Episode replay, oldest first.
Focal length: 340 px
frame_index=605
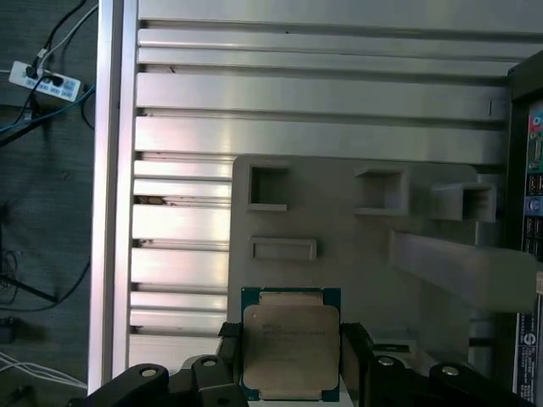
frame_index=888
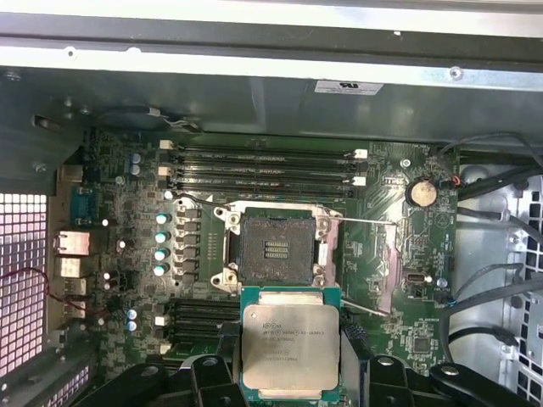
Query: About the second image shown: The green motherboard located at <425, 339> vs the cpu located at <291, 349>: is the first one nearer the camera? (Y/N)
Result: N.
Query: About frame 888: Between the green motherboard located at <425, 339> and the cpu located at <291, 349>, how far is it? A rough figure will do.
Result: About 178 mm.
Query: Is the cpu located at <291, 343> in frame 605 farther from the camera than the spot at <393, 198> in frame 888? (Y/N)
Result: N.
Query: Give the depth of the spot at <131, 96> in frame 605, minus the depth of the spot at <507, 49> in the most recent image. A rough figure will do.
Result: 181 mm.
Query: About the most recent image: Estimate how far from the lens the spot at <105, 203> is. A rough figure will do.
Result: About 273 mm.
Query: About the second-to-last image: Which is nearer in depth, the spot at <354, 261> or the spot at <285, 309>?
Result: The spot at <285, 309>.
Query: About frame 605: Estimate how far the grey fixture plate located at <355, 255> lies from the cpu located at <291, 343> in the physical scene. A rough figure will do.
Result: About 166 mm.
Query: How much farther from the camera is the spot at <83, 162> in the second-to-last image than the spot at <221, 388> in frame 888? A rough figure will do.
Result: 1025 mm.
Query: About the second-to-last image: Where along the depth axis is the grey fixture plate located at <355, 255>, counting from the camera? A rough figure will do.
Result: About 295 mm.
